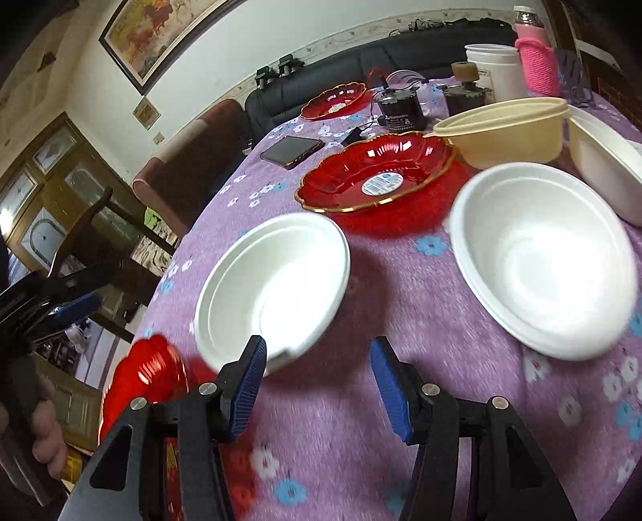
**Can you estimate how far the round sticker seen at (377, 176) is from the cream bowl seen at (502, 128)? Reply in plain English.**
Around 14.9 cm, point to point.

**Can you estimate how far the point at (156, 248) is from the point at (425, 250)? Reply in plain English.**
Around 208.7 cm, point to point.

**Can you estimate how far the large white bowl seen at (277, 285) is from the dark phone seen at (292, 150)? Reply in plain English.**
Around 29.8 cm, point to point.

**Can you estimate how far the point at (253, 97) is from the point at (331, 285)? Reply in plain English.**
Around 164.3 cm, point to point.

**Can you estimate how far the point at (336, 286) is from the point at (214, 188)? Reply in plain English.**
Around 134.9 cm, point to point.

